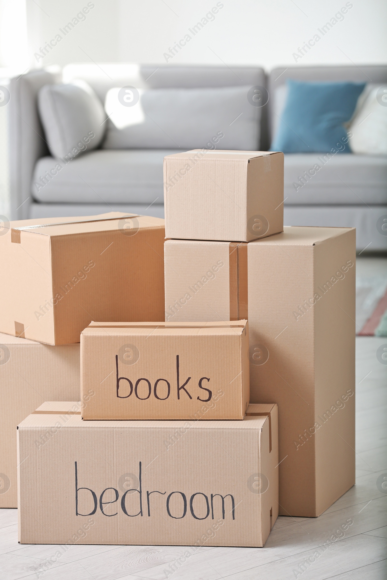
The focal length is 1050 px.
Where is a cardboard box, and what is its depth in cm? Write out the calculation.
Pixel: (287, 343)
Edges: (250, 243), (338, 496)
Span in the image = √((338 − 250)² + (496 − 243)²) = 268 px
Actual span ≈ 62.0 cm
Depth = focal length × actual span ÷ span in the image = 1050 × 62.0 ÷ 268 = 242.9 cm
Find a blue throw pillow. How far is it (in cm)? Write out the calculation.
Pixel: (316, 116)
Edges: (271, 150), (365, 83)
Span in the image = √((365 − 271)² + (150 − 83)²) = 115 px
Actual span ≈ 49.2 cm
Depth = focal length × actual span ÷ span in the image = 1050 × 49.2 ÷ 115 = 449.2 cm
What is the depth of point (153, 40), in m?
5.391
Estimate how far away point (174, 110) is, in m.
4.598
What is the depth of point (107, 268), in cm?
250.2
